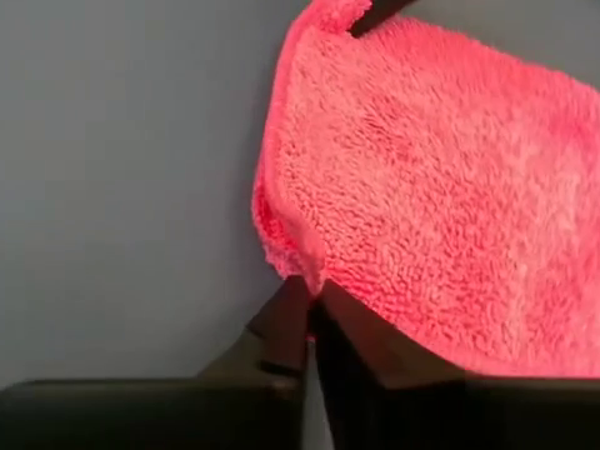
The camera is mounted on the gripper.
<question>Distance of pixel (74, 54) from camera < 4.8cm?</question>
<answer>no</answer>
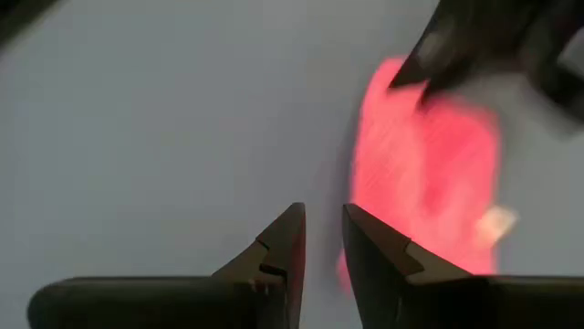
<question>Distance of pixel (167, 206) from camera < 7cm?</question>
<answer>no</answer>
